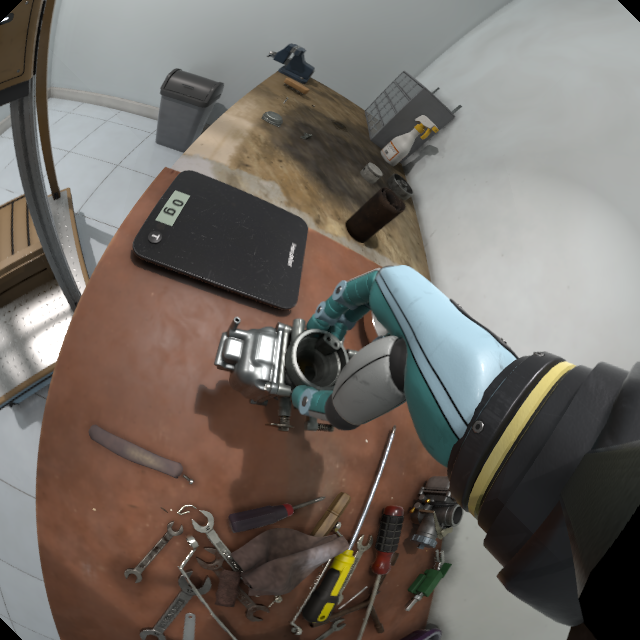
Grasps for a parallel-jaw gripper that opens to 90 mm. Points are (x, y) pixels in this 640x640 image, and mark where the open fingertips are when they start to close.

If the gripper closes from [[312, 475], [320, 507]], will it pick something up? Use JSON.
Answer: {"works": false, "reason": "off_balance"}

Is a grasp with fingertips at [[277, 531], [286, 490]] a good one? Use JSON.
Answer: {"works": true}

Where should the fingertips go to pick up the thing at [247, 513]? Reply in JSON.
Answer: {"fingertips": [[273, 493], [280, 523]]}

